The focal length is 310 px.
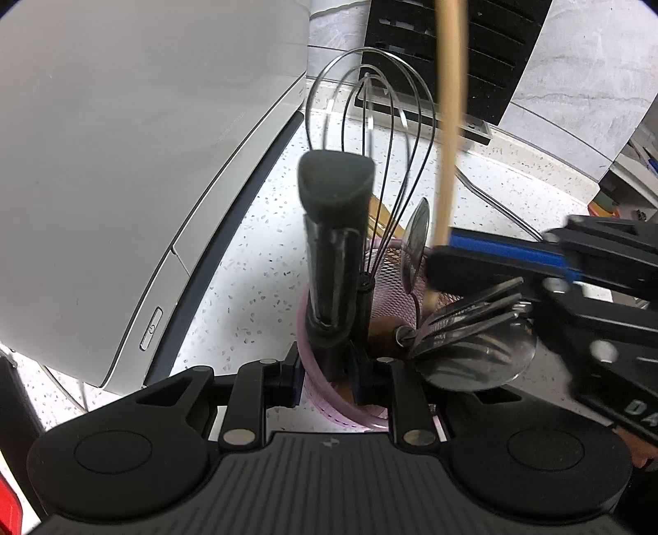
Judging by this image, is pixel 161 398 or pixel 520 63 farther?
pixel 520 63

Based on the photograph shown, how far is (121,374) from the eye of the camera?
0.476 ft

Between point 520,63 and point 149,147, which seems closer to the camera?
point 149,147

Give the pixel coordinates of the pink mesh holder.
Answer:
[329, 405]

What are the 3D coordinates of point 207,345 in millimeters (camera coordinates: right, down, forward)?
(-90, 52, 211)

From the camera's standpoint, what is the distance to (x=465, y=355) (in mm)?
79

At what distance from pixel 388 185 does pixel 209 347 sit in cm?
23.2

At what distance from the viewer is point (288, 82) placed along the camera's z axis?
275 millimetres

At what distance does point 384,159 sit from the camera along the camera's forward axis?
1.081ft

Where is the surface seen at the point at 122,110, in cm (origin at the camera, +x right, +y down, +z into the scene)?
(-8.8, -7.1, 9.4)

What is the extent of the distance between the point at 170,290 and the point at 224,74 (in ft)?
0.493

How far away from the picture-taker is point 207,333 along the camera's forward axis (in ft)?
0.709

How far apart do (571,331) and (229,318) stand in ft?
0.706

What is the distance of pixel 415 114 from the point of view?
0.299 meters

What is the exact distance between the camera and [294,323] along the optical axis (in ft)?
0.743

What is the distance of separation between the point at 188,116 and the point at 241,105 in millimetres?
71

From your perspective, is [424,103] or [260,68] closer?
[260,68]

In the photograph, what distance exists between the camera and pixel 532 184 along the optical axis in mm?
344
